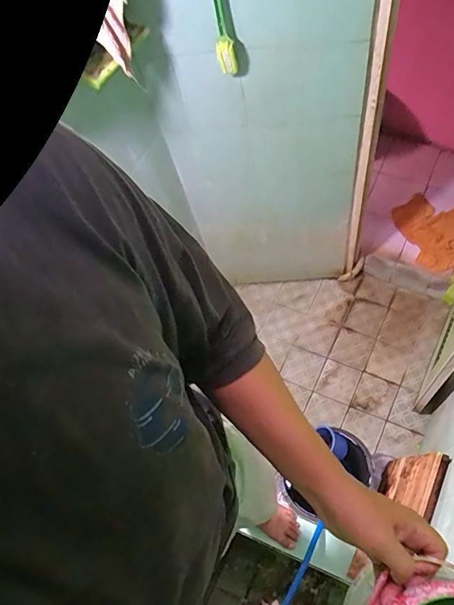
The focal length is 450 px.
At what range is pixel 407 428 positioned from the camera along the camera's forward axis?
2039 millimetres

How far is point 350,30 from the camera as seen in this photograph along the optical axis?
5.334ft

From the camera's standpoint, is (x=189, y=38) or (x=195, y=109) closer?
(x=189, y=38)

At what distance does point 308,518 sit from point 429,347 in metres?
1.406

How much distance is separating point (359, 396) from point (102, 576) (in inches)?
81.85

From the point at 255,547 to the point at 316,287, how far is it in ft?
4.777

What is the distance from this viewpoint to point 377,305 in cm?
250.2

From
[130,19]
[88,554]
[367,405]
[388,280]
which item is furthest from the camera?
[388,280]

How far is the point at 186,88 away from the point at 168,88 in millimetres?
65

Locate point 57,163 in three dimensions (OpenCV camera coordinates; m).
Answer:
(-0.089, -0.071, 0.284)

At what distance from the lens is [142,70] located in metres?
1.754

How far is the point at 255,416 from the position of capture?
461 millimetres

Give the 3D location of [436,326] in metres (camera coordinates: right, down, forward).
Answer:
(1.165, 0.142, 2.343)

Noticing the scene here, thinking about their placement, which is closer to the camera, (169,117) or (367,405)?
(169,117)

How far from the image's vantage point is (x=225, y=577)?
1770 mm

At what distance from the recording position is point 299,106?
188.1cm

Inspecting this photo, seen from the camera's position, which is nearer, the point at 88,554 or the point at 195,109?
the point at 88,554

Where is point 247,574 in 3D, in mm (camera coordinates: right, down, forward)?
(87, 1179, 1763)

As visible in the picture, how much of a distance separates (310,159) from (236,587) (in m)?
1.864

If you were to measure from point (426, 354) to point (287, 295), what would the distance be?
2.667 feet

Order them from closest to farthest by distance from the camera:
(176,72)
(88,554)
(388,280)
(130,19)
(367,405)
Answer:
(88,554), (130,19), (176,72), (367,405), (388,280)

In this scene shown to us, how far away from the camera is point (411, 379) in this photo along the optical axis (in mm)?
2151

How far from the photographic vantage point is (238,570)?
1.782 m
